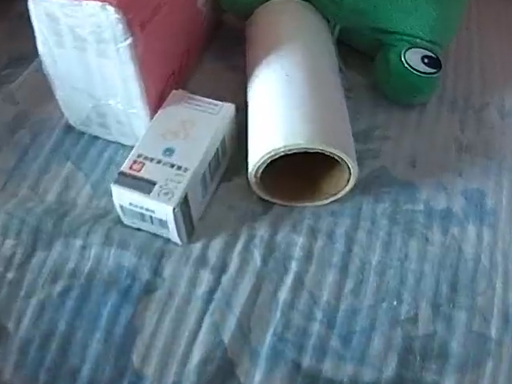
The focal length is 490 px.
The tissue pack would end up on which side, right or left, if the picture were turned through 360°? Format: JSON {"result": "left"}
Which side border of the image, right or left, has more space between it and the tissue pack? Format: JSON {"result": "right"}
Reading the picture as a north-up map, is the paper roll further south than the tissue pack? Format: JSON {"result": "yes"}
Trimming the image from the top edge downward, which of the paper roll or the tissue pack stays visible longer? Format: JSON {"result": "the paper roll"}
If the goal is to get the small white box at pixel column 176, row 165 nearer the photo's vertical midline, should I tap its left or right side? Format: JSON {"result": "left"}
